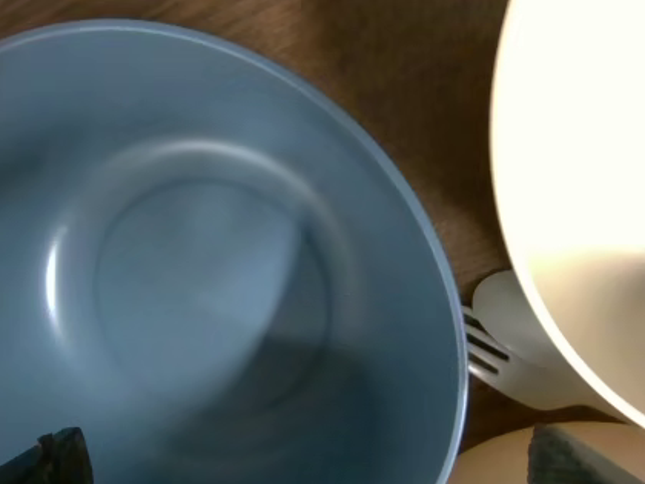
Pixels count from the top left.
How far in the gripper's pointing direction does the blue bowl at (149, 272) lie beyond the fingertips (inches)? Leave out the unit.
3.9
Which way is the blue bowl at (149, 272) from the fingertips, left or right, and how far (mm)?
56 left
